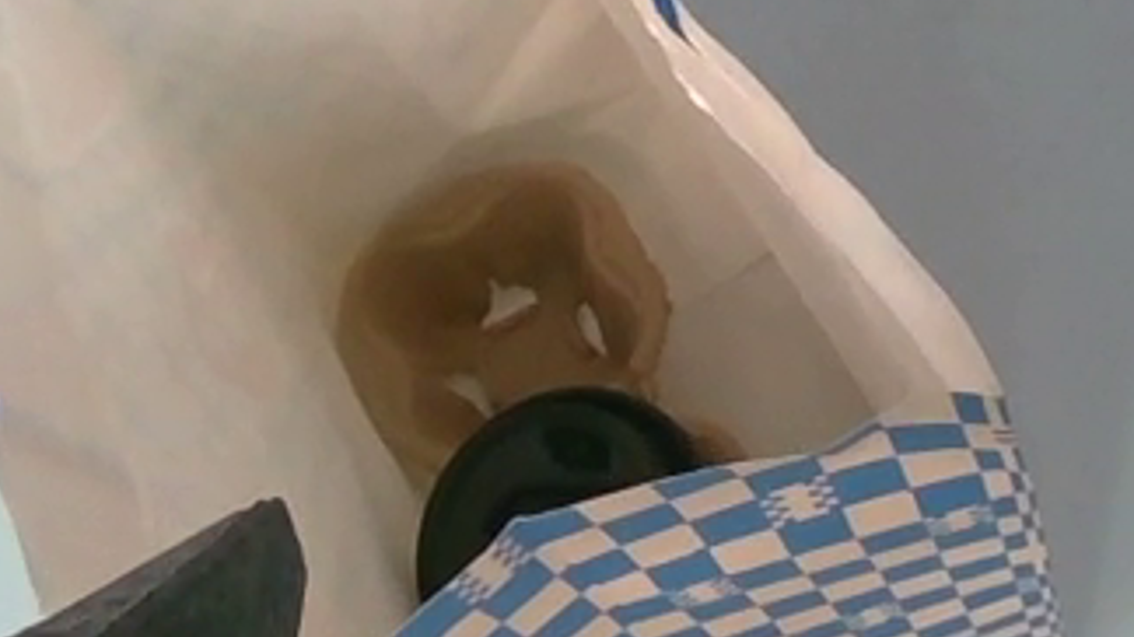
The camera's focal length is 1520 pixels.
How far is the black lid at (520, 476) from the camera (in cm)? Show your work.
Actual size ≈ 7.4 cm
Opposite edges: (421, 524), (658, 411)
Apparent size = sqrt((658 - 421)^2 + (524 - 411)^2) = 263 px
Distance = focal length * actual size / apparent size = 1520 * 7.4 / 263 = 42.8 cm
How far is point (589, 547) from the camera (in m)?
0.235
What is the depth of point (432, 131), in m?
0.502
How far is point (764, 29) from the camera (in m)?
0.579
